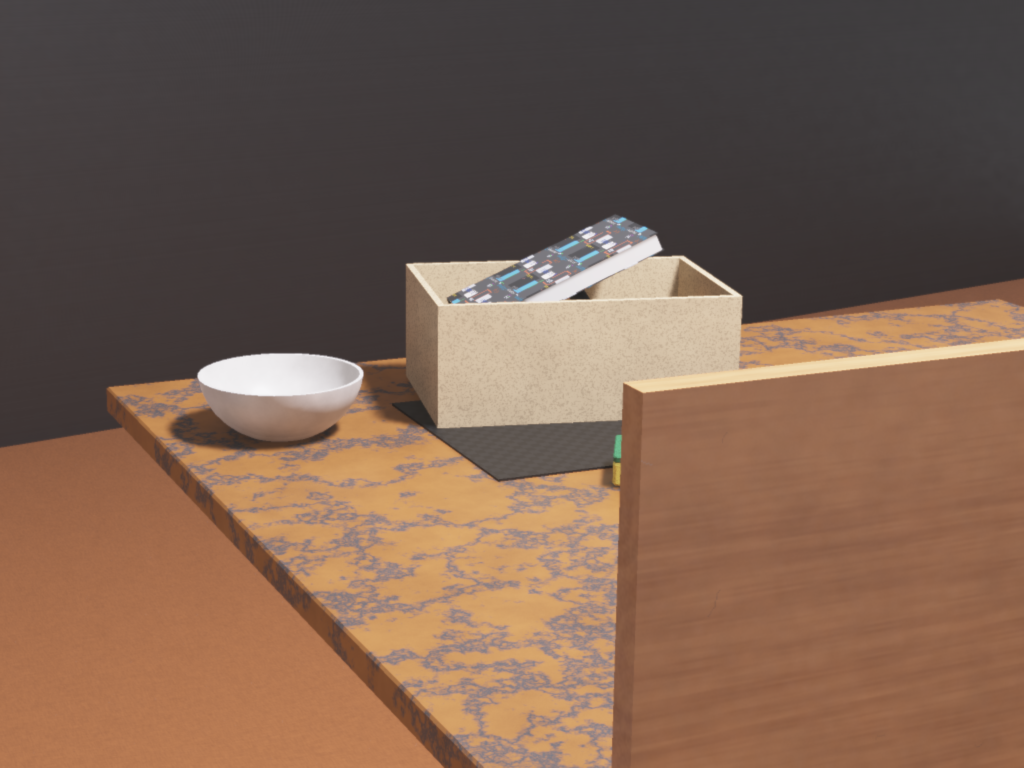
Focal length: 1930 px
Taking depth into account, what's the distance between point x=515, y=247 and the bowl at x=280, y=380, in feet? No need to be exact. about 12 ft
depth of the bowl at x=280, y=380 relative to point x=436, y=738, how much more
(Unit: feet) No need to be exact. about 2 ft
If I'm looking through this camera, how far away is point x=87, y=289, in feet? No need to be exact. about 16 ft
